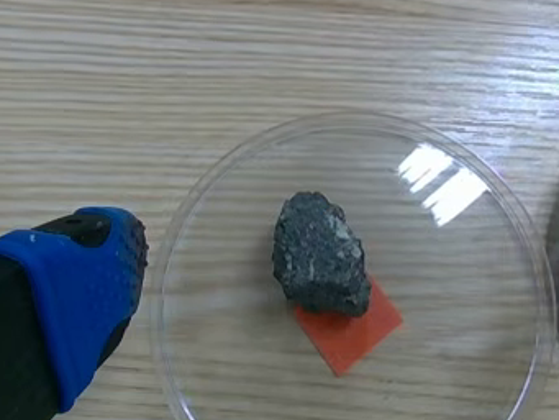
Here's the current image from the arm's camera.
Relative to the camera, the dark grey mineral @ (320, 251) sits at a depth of 5.4 inches.
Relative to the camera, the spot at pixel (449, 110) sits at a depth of 6.5 inches.
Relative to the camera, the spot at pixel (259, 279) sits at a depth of 6.2 inches.
